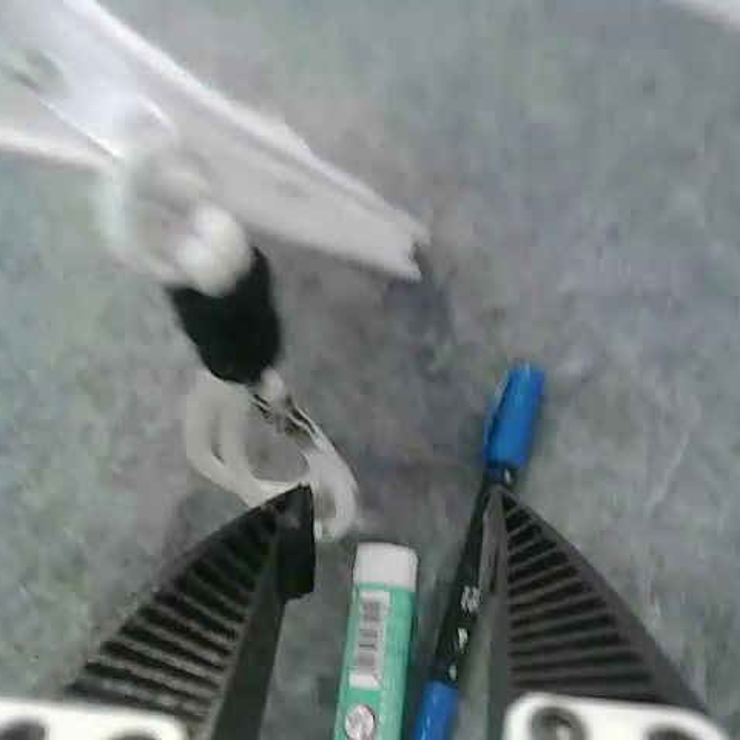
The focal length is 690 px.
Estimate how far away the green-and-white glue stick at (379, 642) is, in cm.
20.2
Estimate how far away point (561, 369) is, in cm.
26.5
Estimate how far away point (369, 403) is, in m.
0.26
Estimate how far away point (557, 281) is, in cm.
28.5
